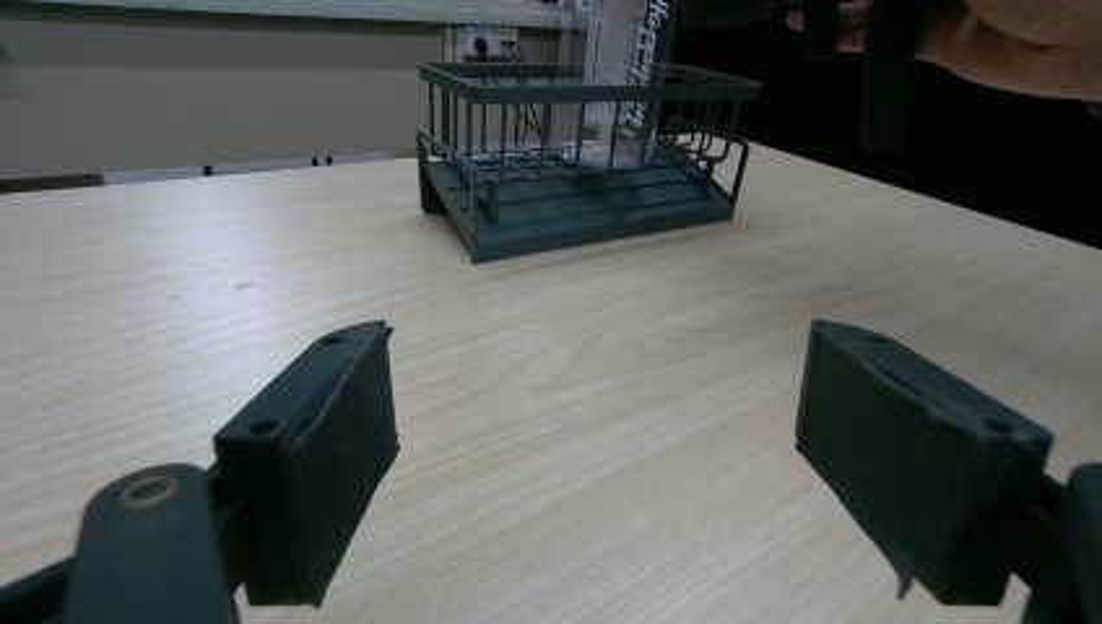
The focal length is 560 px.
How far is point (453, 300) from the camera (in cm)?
30.5
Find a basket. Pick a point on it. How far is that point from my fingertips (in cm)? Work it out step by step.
Where the fingertips would meet: at (602, 344), depth ≈ 11.2 cm
Basket: at (528, 201), depth ≈ 38.3 cm
Forward = object depth − fingertip depth = 38.3 − 11.2 = 27.1 cm
Right of the fingertips ≈ -2.4 cm
Down from the fingertips ≈ -8.1 cm
Total distance = √(forward² + right² + down²) = √(27.1² + (-2.4)² + (-8.1)²) = 28.4 cm
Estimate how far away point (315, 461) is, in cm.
6.9
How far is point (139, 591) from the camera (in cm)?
4.6
